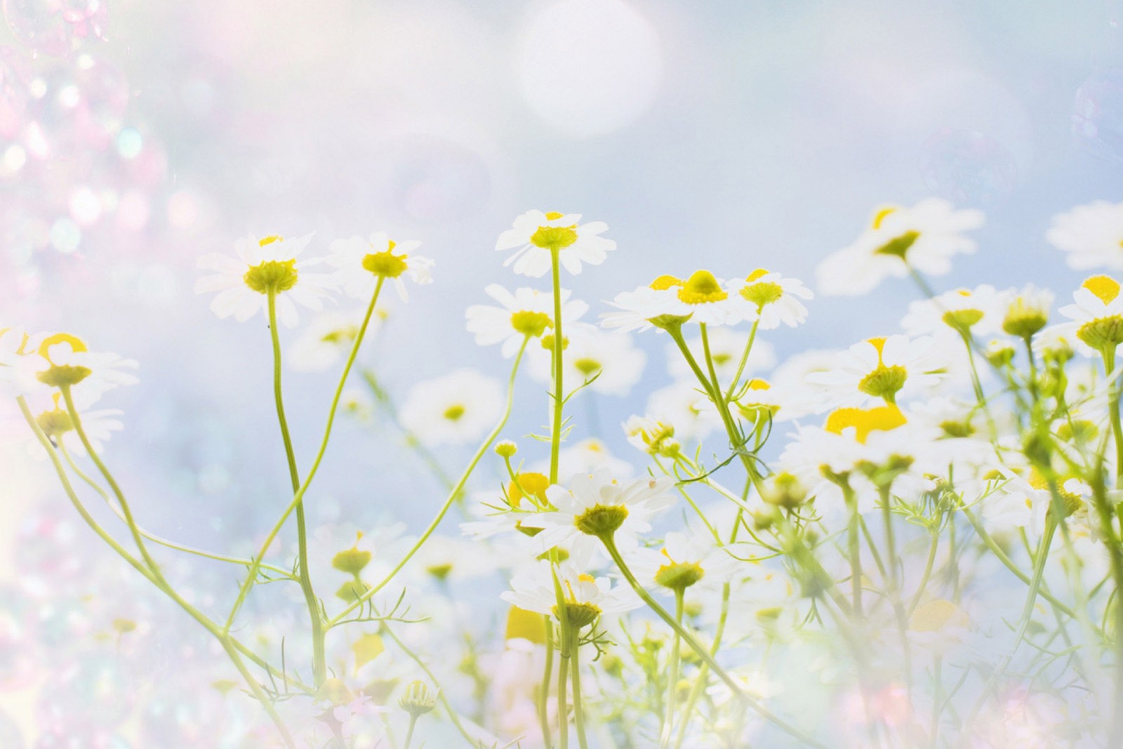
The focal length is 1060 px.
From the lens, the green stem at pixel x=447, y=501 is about 18.6 cm away.
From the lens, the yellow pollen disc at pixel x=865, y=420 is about 16.9 cm away.
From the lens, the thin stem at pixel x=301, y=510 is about 17.6 cm away.
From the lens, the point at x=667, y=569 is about 19.1 cm away.
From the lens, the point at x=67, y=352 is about 19.7 cm away.
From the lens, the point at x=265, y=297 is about 21.5 cm away.
